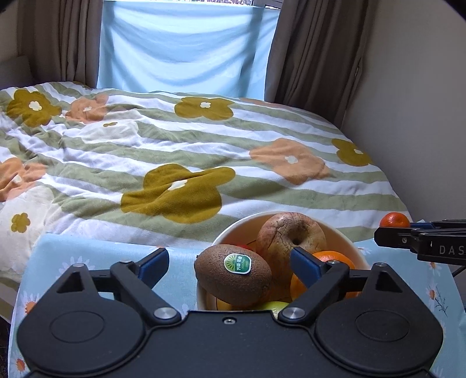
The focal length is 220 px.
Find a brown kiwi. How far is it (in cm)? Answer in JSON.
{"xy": [236, 289], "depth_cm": 15.1}
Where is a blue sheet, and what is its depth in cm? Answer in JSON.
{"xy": [199, 47], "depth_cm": 107.6}
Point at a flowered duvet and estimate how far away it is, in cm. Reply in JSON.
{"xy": [157, 168], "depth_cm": 61.0}
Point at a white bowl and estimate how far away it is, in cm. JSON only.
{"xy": [243, 231], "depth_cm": 23.1}
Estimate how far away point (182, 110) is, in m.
0.86
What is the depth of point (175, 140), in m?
0.72
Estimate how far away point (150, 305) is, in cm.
6.4
